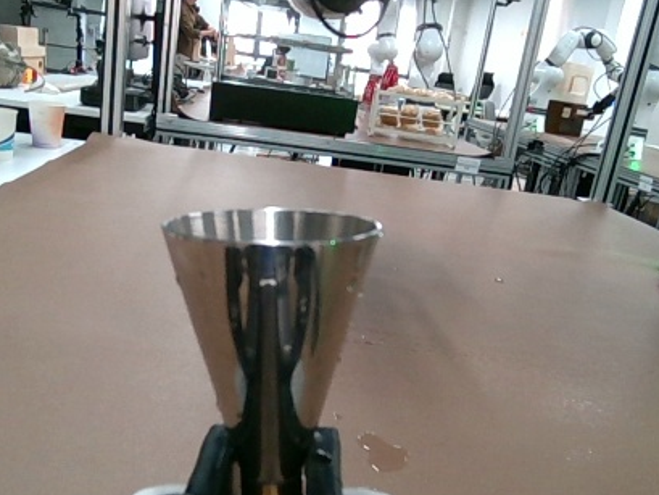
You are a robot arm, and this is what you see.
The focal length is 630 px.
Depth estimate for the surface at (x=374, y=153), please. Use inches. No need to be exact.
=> Somewhere near 81in.
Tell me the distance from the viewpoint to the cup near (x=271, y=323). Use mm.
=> Roughly 119mm.
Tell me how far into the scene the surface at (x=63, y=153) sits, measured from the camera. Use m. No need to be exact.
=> 1.14m.
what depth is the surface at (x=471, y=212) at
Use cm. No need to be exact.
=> Maybe 119cm.
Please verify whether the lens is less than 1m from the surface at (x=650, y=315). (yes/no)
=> yes
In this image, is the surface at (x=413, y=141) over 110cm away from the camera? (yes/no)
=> yes
